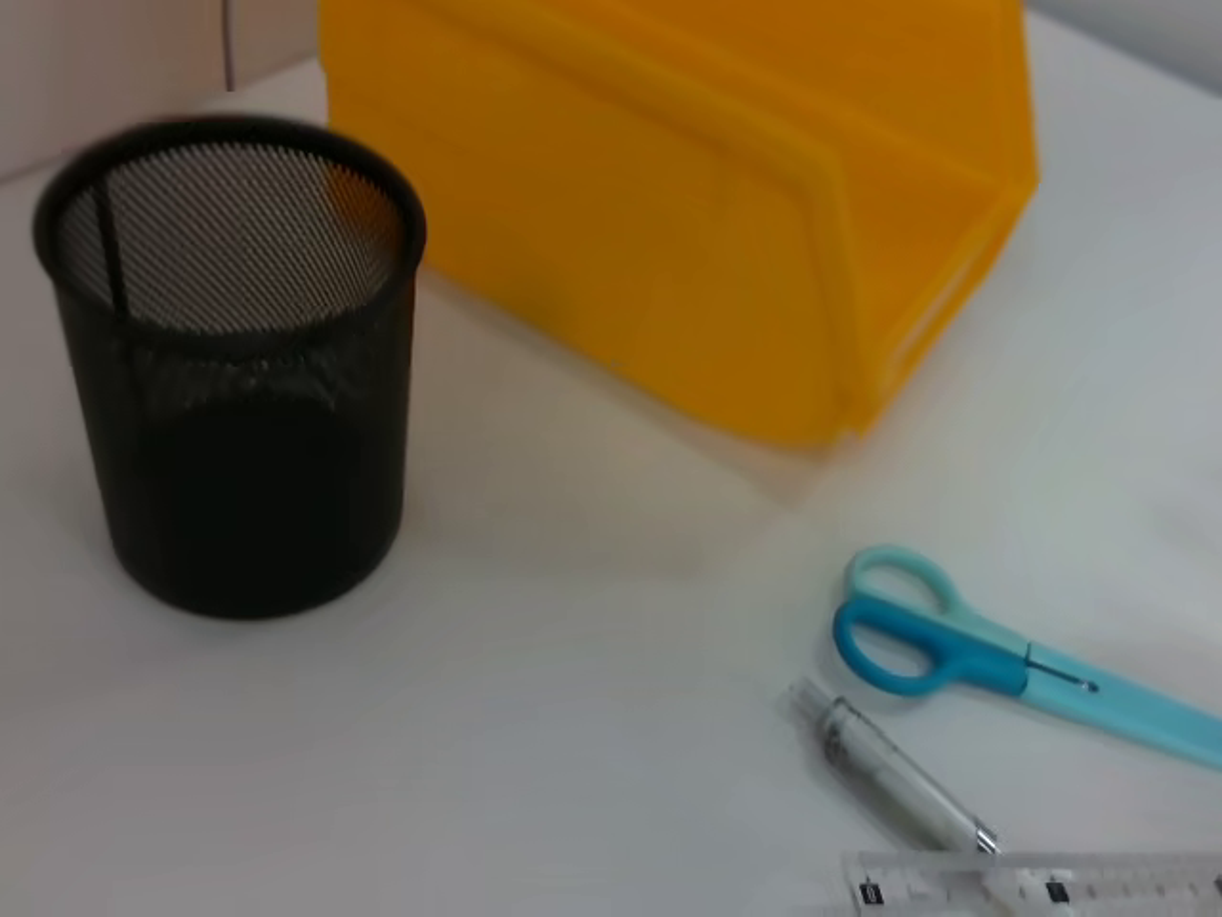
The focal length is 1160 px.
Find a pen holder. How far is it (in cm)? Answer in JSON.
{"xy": [230, 363], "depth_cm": 24.1}
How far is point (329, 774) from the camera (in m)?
0.285
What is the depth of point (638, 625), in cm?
33.1
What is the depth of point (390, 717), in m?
0.298
